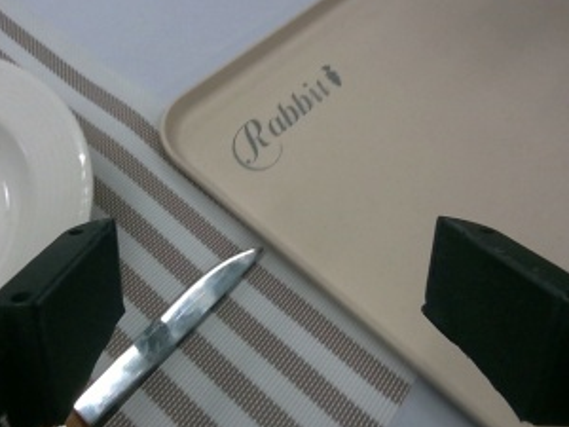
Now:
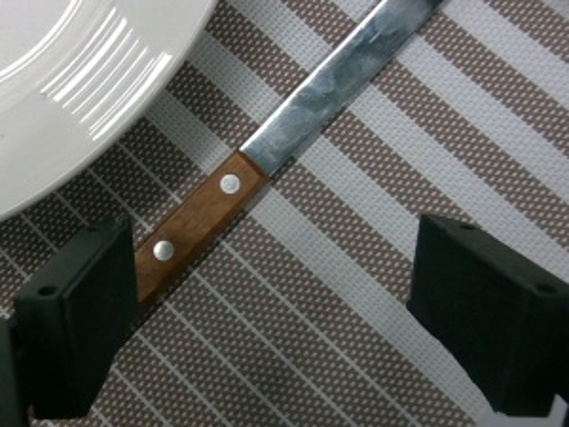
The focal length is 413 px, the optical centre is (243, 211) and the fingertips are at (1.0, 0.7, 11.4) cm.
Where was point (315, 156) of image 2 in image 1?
[133, 405]
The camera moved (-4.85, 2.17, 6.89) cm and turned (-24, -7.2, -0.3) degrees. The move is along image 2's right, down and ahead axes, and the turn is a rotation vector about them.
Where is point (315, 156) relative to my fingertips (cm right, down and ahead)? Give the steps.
Same point in image 1: (133, 405)
Lens distortion: small
Without the rotation = (133, 405) rotated by (24, 7.2, 0.3) degrees = (195, 217)
Parallax in x = 195 - 315 = -120 px
Pixels from centre = 195 - 243 = -48 px
Depth = (focal length * move right - pixels from centre * move ahead) / parallax = (413 * (-4.85) - (-48) * 6.89) / (-120) = (-2003.05 - (-330.72)) / (-120) = -1672.33 / (-120) = 13.9 cm
Right of the camera = (x - centre x) * depth / focal length = (315 - 243) * 13.9 / 413 = 2.4 cm
Down from the camera = (y - centre y) * depth / focal length = (156 - 211) * 13.9 / 413 = -1.9 cm
Offset = (right, down, depth) - fingertips = (2.4, -1.9, 13.9) - (1.0, 0.7, 11.4) = (1.4, -2.6, 2.5) cm
Between the fingers? no
